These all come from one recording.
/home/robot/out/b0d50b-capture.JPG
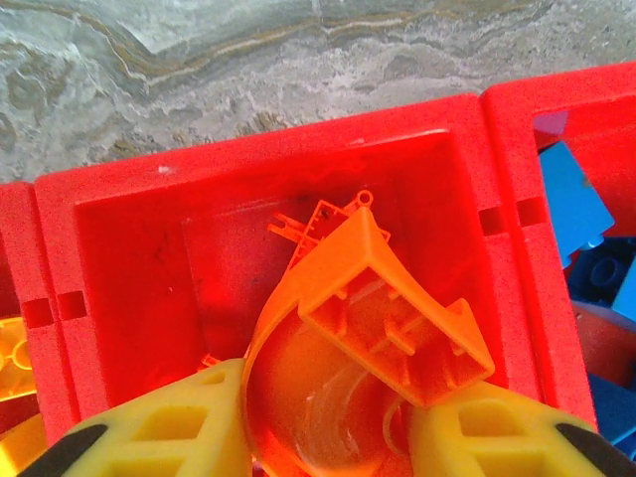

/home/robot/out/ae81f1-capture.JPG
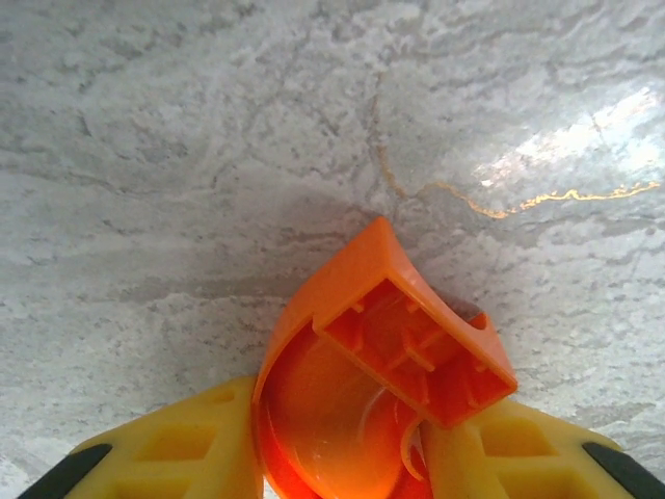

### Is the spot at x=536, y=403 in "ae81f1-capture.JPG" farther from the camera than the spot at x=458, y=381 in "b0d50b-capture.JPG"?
yes

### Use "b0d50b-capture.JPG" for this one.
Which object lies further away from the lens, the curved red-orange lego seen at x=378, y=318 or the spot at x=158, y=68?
spot at x=158, y=68

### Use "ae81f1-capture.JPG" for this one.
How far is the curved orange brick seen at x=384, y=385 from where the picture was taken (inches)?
2.7

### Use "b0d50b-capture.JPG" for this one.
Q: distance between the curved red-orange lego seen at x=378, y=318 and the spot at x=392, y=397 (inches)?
0.8

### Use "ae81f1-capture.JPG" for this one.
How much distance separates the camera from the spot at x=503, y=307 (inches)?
3.2

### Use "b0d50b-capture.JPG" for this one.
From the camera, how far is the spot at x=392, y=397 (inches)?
3.1

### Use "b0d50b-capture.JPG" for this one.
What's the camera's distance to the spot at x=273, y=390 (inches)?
3.3

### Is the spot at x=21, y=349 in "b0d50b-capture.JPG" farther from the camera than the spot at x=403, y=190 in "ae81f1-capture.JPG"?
yes

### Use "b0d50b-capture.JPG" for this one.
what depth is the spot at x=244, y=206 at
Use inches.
6.8

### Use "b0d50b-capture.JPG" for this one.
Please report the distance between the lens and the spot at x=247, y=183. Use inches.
4.7

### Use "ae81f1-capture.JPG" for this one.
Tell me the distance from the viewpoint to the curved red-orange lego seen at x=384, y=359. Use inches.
2.8

